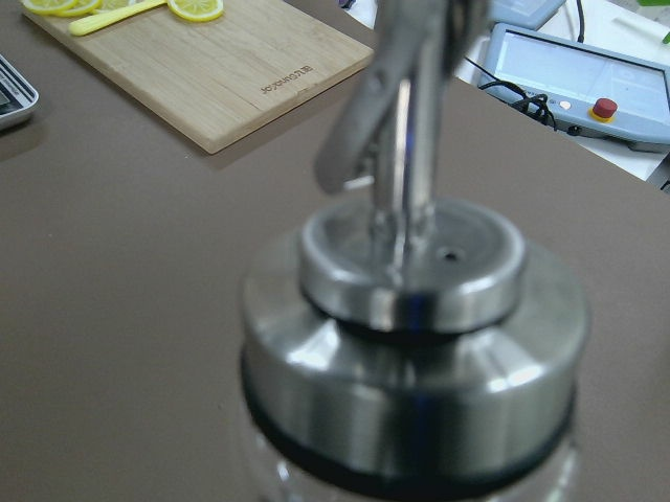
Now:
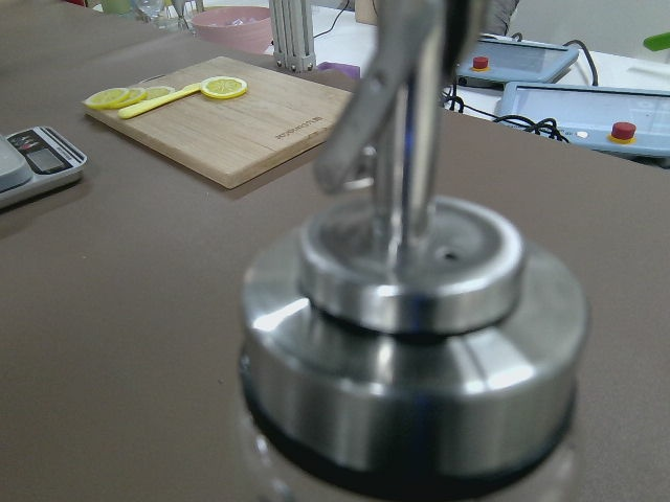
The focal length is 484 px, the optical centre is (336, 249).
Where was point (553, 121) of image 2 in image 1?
[544, 96]
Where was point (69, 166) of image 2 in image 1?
[18, 106]
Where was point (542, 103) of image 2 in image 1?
[529, 56]
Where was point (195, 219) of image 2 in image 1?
[175, 192]
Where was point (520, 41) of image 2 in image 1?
out of view
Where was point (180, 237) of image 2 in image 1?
[161, 217]
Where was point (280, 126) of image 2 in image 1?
[264, 73]
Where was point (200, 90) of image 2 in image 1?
[167, 4]
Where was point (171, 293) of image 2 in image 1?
[158, 292]
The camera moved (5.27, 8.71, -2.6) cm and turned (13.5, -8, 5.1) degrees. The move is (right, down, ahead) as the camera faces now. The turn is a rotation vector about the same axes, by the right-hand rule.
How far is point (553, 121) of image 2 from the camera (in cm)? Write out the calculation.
In image 1: (544, 96)
Lens distortion: small
With the camera's turn undone = (544, 96) rotated by (-13.5, 8, -5.1) degrees = (606, 188)
Disparity in y = 188 - 121 = 67 px
Pixels from centre = 188 - 249 = -61 px
Depth = (focal length * move down - pixels from centre * move ahead) / disparity = (484 * 8.71 - (-61) * (-2.6)) / 67 = (4215.64 - 158.6) / 67 = 4057.04 / 67 = 60.6 cm
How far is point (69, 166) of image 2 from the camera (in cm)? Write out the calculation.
In image 1: (18, 106)
Lens distortion: small
With the camera's turn undone = (18, 106) rotated by (-13.5, 8, -5.1) degrees = (110, 253)
Disparity in y = 253 - 166 = 87 px
Pixels from centre = 253 - 249 = 4 px
Depth = (focal length * move down - pixels from centre * move ahead) / disparity = (484 * 8.71 - 4 * (-2.6)) / 87 = (4215.64 - (-10.4)) / 87 = 4226.04 / 87 = 48.6 cm
